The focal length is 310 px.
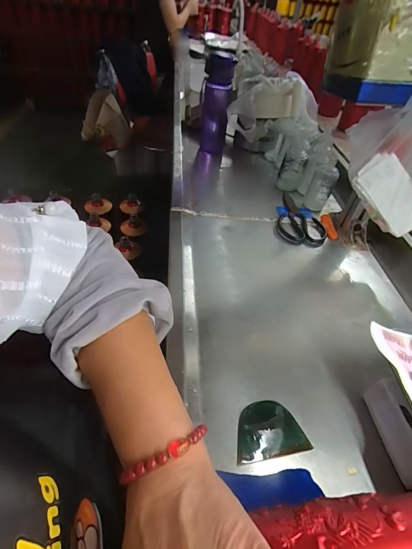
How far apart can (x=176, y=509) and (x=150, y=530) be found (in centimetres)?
1.8

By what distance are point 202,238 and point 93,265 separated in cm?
35.9

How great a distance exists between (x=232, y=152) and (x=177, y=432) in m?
0.882

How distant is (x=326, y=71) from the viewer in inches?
19.71

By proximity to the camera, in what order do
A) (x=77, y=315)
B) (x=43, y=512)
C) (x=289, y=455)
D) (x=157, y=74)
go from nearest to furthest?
(x=43, y=512) < (x=77, y=315) < (x=289, y=455) < (x=157, y=74)

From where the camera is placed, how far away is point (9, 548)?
0.515 feet

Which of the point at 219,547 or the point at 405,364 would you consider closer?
the point at 219,547

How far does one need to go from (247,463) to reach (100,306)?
0.760 feet

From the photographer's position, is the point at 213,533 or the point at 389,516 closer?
the point at 213,533

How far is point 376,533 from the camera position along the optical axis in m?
0.191

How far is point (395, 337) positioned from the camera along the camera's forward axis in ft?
1.278

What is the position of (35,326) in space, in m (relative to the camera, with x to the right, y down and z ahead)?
(-0.141, 0.043, 0.254)

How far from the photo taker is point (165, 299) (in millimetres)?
288

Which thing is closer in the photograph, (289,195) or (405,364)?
(405,364)

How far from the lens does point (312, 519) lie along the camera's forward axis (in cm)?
20.3

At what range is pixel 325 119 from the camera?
1218 mm

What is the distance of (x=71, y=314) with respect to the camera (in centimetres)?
24.2

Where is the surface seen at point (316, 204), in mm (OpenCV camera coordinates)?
(267, -169, 738)

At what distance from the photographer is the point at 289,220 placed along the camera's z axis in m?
0.658

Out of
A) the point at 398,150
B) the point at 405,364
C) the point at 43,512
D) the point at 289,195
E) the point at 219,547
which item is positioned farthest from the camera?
the point at 289,195

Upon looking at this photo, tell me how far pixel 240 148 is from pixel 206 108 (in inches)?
6.32

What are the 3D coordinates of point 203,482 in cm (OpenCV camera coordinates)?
(-0.2, 13.4, 19.7)

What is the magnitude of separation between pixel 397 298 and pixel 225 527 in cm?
55.6
